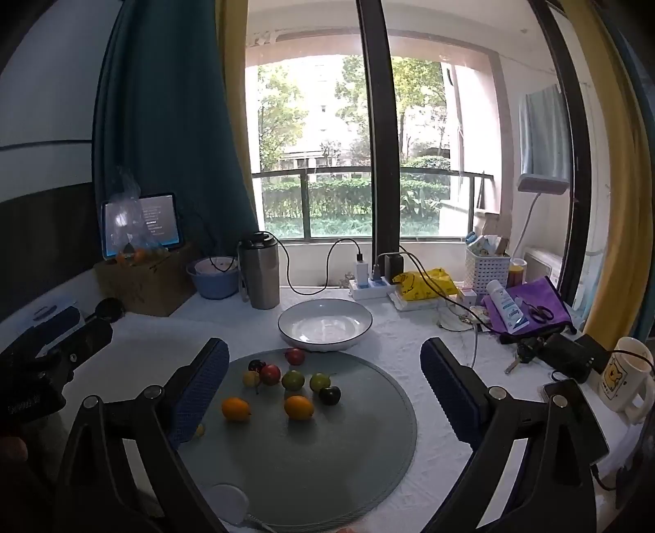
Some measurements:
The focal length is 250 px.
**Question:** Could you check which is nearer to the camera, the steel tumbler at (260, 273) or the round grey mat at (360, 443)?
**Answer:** round grey mat

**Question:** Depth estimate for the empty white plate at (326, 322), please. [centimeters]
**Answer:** 50.6

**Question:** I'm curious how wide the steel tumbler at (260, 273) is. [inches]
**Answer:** 3.7

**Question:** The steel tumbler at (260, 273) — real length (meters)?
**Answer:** 0.183

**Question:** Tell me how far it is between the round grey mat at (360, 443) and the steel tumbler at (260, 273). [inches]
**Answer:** 16.1

